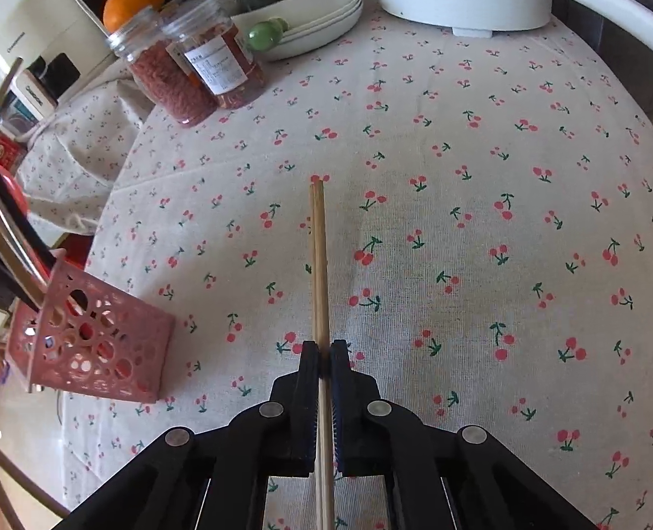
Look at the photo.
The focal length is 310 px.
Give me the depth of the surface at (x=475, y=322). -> 135 mm
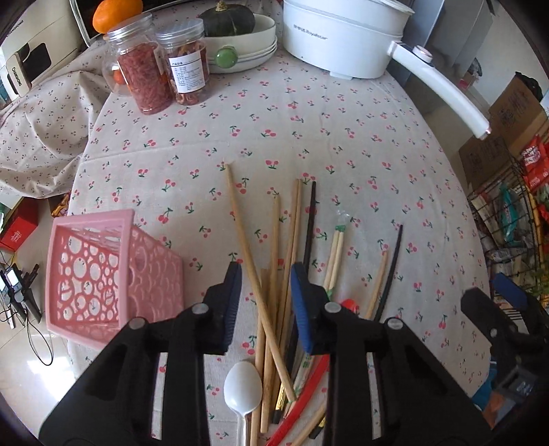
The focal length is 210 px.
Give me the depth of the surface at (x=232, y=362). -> 151 mm
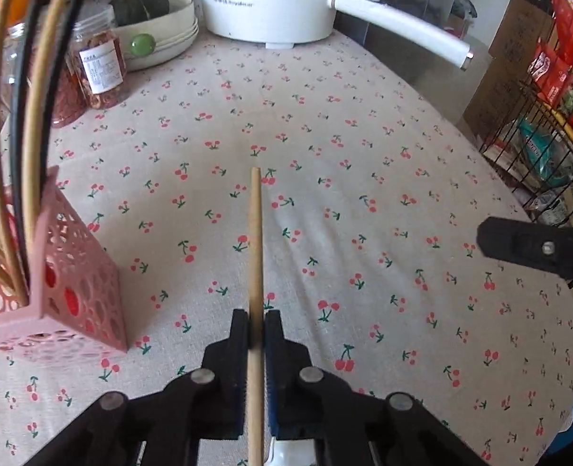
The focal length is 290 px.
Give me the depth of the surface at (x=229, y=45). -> 366 mm
